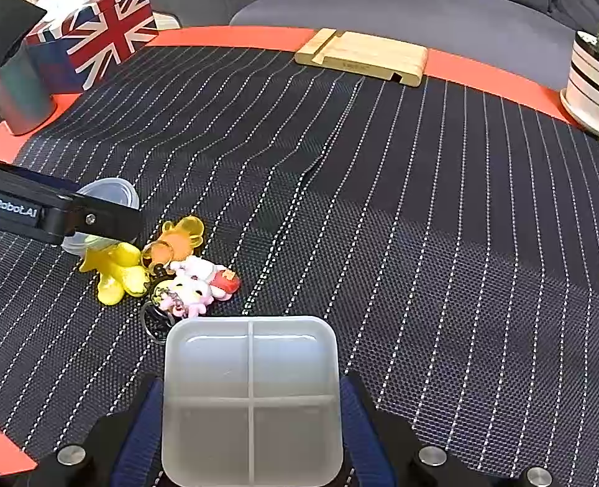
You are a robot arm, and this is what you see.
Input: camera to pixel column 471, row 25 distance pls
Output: roughly 557mm
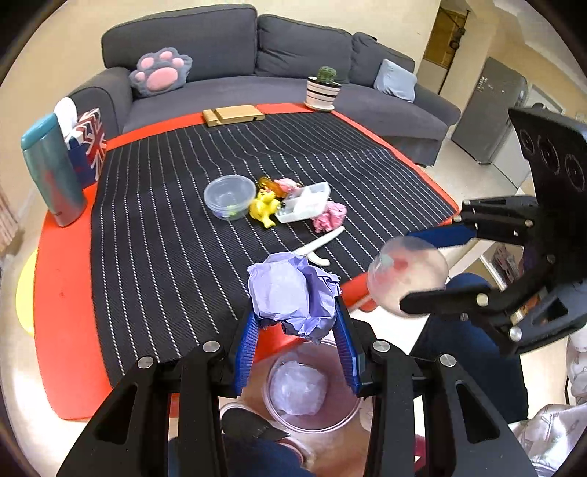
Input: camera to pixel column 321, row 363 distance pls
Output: roughly 533mm
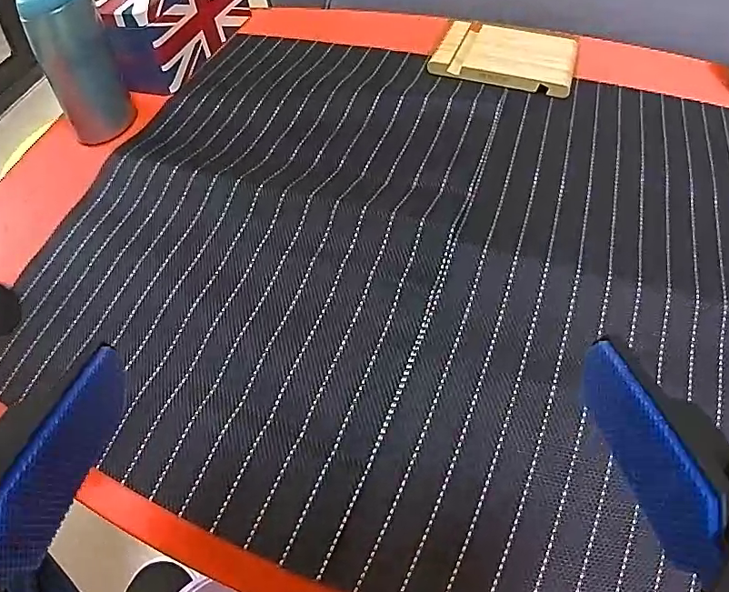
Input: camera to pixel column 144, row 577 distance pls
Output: roughly 637mm
